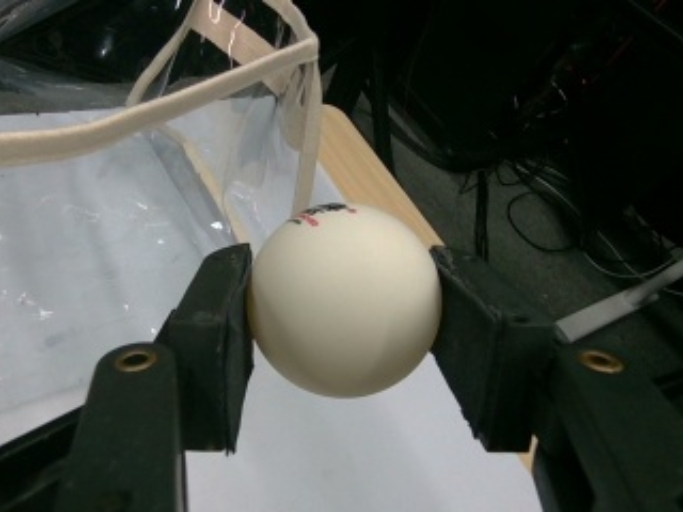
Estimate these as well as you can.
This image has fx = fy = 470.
**Distance of the bag at x=11, y=214 from the lens?**
33.5 cm

**Distance of the cream-white ball at x=342, y=299 from the lens?**
8.1 cm

**Distance of pixel x=652, y=474 from the lens?**
5.0 cm

**Distance of pixel x=440, y=442 from the lens?**
34.3 cm

**Distance of pixel x=90, y=363 from the lens?**
29.2 cm

**Distance of pixel x=380, y=114 from the lens?**
146.3 cm

**From the bag at x=11, y=214, how far is the cream-white ball at x=342, y=299?**
36.1 cm

**In this image, is pixel x=410, y=97 over 230 cm away from the camera?**
no

